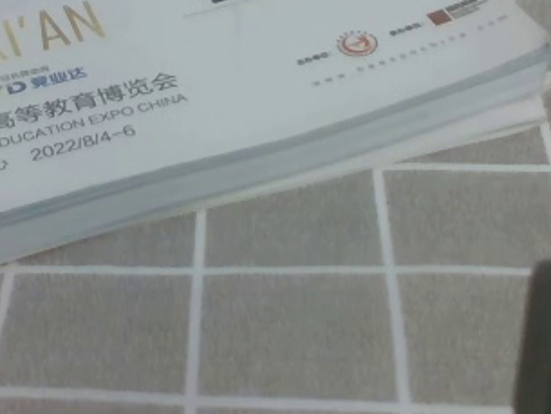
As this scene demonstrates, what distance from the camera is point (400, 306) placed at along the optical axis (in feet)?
0.89

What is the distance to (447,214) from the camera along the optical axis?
0.29 meters

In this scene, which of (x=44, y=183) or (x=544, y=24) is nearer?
(x=44, y=183)

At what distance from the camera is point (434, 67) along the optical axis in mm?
304

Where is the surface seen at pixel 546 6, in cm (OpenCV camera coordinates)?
(8.6, -6.5, 35.6)

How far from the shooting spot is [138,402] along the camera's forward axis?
0.25 m

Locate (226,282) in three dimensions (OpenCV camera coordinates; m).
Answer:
(-0.012, 0.019, 0.275)

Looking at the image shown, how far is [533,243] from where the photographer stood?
0.942 feet

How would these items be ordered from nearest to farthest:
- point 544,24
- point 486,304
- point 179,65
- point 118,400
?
point 118,400 → point 486,304 → point 179,65 → point 544,24

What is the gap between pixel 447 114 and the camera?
306 mm

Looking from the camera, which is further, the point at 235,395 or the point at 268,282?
the point at 268,282

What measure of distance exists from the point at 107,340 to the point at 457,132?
116 mm

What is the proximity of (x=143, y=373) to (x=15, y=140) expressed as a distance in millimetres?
73

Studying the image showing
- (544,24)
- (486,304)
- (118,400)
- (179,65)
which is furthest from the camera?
(544,24)

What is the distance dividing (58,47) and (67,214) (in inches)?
2.40

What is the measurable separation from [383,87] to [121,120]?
0.236 feet

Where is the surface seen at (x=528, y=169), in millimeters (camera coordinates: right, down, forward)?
(69, -11, 306)

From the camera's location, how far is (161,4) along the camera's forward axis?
0.33 m

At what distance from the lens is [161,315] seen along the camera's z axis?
0.27 m

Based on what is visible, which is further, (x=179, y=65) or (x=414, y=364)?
(x=179, y=65)

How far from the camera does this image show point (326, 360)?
0.855 ft

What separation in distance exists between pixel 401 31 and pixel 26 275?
5.00 inches

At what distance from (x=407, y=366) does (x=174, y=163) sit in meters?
0.08
